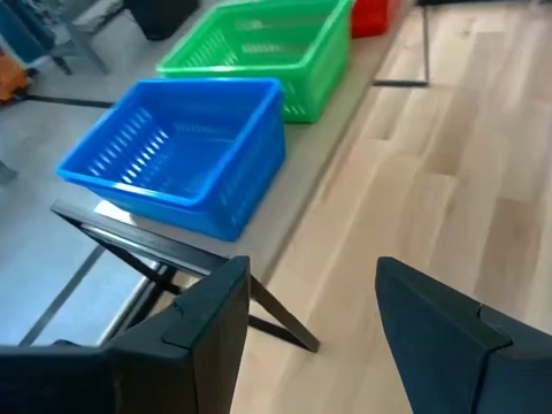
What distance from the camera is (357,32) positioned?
14.81 inches

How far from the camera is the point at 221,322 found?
0.072 meters

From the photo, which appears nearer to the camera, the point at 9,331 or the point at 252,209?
the point at 252,209

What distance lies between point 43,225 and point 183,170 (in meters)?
2.228

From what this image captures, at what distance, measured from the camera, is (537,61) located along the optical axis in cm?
47.9

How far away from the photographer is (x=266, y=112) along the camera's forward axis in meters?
0.249

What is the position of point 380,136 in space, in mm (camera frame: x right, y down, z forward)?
(139, -94, 493)

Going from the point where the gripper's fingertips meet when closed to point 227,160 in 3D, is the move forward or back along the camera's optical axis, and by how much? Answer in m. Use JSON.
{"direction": "forward", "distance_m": 0.116}

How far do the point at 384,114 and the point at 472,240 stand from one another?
8.99 inches

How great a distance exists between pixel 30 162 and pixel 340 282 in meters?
2.957

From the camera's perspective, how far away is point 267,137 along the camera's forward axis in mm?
261

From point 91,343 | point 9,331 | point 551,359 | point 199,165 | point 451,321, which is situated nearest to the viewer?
point 551,359

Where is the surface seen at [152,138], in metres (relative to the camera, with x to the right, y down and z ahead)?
(-0.113, -0.063, 0.344)

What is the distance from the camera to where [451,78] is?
0.514m

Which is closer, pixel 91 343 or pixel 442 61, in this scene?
pixel 442 61

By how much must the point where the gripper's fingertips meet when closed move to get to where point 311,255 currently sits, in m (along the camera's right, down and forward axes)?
(0.026, 0.034, 0.305)

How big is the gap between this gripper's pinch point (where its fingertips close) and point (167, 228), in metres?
0.201

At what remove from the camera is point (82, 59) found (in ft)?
11.526

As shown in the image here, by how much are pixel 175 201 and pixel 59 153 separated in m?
2.843

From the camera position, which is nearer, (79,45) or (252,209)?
(252,209)

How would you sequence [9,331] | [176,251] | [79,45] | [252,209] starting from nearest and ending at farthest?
[176,251] → [252,209] → [9,331] → [79,45]

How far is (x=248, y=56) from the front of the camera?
0.406 metres

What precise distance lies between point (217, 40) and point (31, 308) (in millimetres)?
1899

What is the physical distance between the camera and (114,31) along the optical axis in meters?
3.651

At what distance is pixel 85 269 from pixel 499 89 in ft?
6.137

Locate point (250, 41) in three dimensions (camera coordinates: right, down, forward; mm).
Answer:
(-27, -174, 394)

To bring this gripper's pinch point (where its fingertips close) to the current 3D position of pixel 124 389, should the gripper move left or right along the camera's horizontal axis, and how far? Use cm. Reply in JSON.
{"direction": "left", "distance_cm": 2.8}
